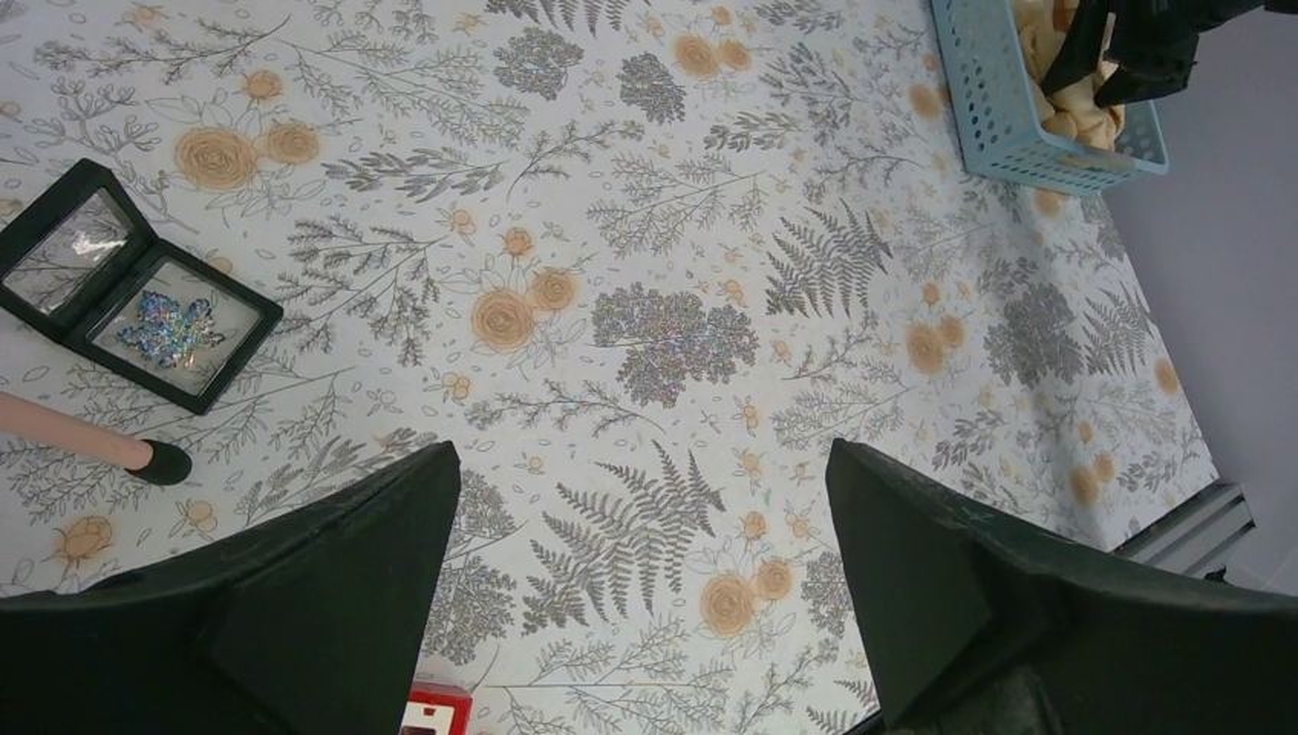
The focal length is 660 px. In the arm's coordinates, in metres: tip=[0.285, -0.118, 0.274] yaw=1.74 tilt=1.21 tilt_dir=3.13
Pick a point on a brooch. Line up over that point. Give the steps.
Brooch: pixel (158, 323)
Spot straight below the gripper: (457, 529)
Error right in the picture ≈ -0.159 m
Error up in the picture ≈ 0.096 m
Picture right, in the arm's axes = (cos(yaw), sin(yaw)) = (cos(1.74), sin(1.74)) = (-0.168, 0.986)
Picture up, in the arm's axes = (-sin(yaw), cos(yaw)) = (-0.986, -0.168)
Move = error right × picture right + error up × picture up = -0.159 × (-0.168, 0.986) + 0.096 × (-0.986, -0.168) = (-0.068, -0.173) m
Target = tip + move = (0.285, -0.118) + (-0.068, -0.173) = (0.217, -0.291) m
Length of the move = √((-0.068)² + (-0.173)²) = 0.186 m
Lined up already (within 0.02 m)? 0.186 ≥ 0.02, so no
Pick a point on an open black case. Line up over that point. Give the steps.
Open black case: pixel (60, 291)
Spot straight below the gripper: (457, 529)
Error right in the picture ≈ -0.202 m
Error up in the picture ≈ 0.108 m
Picture right, in the arm's axes = (cos(yaw), sin(yaw)) = (cos(1.74), sin(1.74)) = (-0.168, 0.986)
Picture up, in the arm's axes = (-sin(yaw), cos(yaw)) = (-0.986, -0.168)
Move = error right × picture right + error up × picture up = -0.202 × (-0.168, 0.986) + 0.108 × (-0.986, -0.168) = (-0.073, -0.217) m
Target = tip + move = (0.285, -0.118) + (-0.073, -0.217) = (0.212, -0.335) m
Length of the move = √((-0.073)² + (-0.217)²) = 0.229 m
Lined up already (within 0.02 m)? 0.229 ≥ 0.02, so no
